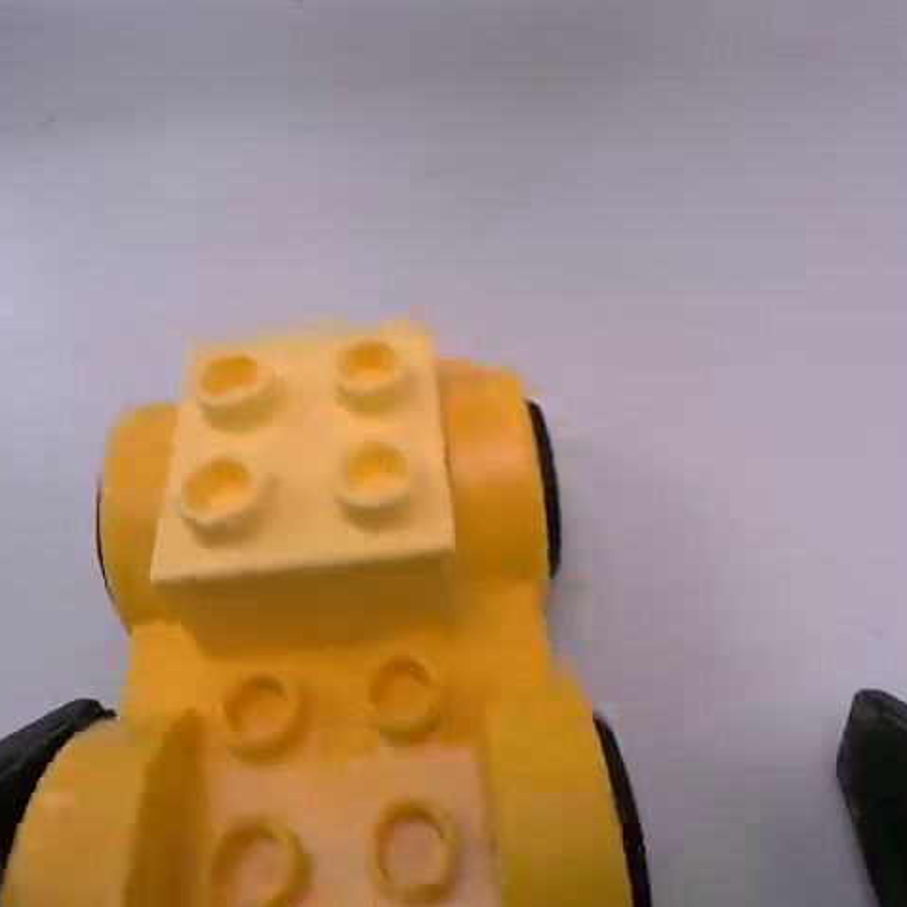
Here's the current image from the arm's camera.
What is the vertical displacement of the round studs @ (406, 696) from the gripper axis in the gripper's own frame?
0.4 inches up.

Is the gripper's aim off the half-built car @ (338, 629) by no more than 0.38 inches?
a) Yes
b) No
b

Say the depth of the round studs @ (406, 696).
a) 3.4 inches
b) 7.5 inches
a

